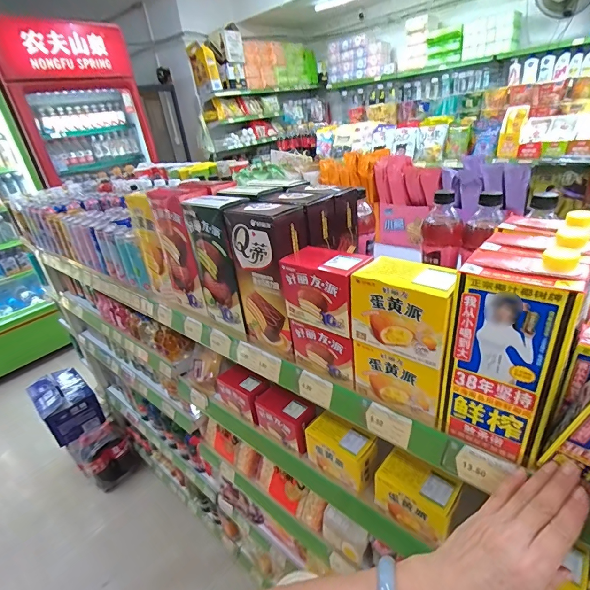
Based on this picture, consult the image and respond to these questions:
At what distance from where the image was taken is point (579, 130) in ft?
5.44

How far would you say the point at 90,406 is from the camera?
1.73 m

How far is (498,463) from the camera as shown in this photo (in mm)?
363

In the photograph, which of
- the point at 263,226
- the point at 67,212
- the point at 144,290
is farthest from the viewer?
the point at 67,212

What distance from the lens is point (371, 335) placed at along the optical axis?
41.0cm

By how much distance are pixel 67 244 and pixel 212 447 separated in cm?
75.5

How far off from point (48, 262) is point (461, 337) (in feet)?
5.14

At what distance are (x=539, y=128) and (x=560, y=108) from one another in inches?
9.87

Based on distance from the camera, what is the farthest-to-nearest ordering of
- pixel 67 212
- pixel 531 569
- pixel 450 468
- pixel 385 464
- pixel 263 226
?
pixel 67 212 → pixel 385 464 → pixel 263 226 → pixel 450 468 → pixel 531 569

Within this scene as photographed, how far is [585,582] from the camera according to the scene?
390 millimetres

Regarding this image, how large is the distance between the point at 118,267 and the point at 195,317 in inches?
13.11

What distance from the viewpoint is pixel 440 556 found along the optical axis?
31.4 cm

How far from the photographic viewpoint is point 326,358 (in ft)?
1.59

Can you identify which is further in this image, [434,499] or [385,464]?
[385,464]

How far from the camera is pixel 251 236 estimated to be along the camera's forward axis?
482 millimetres

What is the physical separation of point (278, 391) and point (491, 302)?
485 mm

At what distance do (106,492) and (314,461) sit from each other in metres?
1.61

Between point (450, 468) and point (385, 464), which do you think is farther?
point (385, 464)

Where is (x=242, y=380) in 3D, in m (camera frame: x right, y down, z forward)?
(-0.112, 0.182, 0.755)

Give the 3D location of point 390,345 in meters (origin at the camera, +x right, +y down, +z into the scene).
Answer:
(0.108, 0.057, 0.397)

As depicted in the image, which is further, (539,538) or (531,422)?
(531,422)

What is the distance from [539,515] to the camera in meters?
0.30

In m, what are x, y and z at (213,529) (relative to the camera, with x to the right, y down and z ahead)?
(-0.324, 0.924, 1.395)
